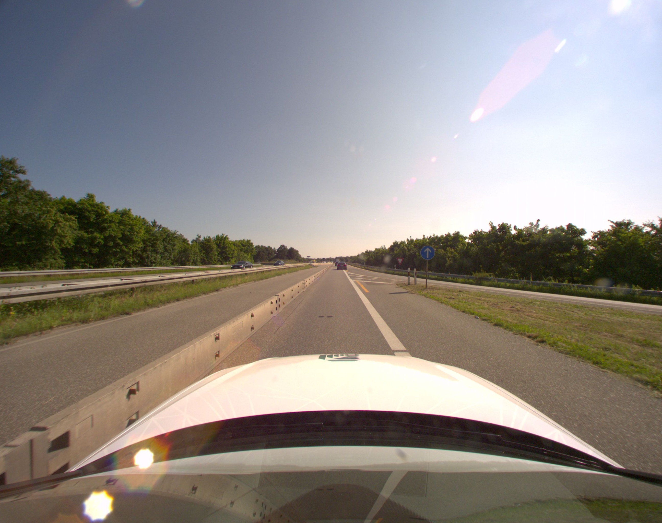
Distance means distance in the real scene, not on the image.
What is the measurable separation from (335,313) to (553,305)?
7476 millimetres

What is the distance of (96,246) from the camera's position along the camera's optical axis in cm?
3056

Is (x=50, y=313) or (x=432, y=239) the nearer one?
(x=50, y=313)

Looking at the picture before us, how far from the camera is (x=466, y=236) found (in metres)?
35.6

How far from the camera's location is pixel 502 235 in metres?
27.9

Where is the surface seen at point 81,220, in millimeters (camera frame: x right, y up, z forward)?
(-25834, 3973, 25132)

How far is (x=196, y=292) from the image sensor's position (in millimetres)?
11459

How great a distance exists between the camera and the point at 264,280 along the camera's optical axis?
20.5 meters

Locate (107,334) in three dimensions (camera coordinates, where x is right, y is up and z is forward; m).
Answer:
(-4.86, -1.57, 5.27)

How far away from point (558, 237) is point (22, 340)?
3048 cm

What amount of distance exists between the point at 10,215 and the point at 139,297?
21.3 metres

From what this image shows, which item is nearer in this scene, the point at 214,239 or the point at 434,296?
the point at 434,296

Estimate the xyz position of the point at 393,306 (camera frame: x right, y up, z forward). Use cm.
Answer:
(190, -151, 813)

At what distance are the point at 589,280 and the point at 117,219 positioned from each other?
44807mm

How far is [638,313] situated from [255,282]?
60.8 feet

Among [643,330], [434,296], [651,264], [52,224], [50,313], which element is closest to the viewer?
[643,330]

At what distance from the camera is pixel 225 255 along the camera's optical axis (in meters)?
60.9

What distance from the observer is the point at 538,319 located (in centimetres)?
615

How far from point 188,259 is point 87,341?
46.0 meters

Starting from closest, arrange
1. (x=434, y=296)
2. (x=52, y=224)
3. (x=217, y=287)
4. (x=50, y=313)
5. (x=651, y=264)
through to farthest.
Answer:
(x=50, y=313)
(x=434, y=296)
(x=217, y=287)
(x=651, y=264)
(x=52, y=224)

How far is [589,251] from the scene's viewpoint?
19940 millimetres

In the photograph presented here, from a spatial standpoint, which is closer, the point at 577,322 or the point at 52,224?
the point at 577,322

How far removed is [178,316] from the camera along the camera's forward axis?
7018 mm
